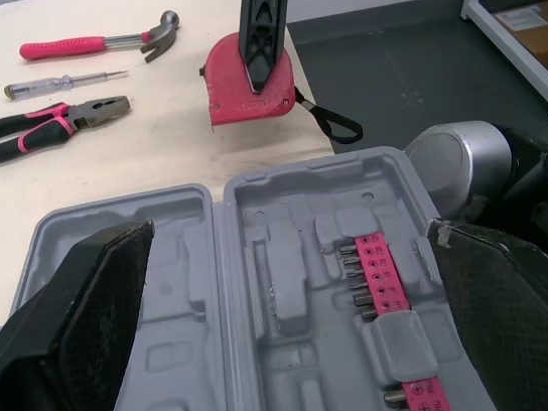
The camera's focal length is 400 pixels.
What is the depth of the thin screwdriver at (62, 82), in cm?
40.7
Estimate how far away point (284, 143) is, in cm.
30.0
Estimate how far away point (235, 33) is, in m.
0.25
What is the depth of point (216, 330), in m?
0.21
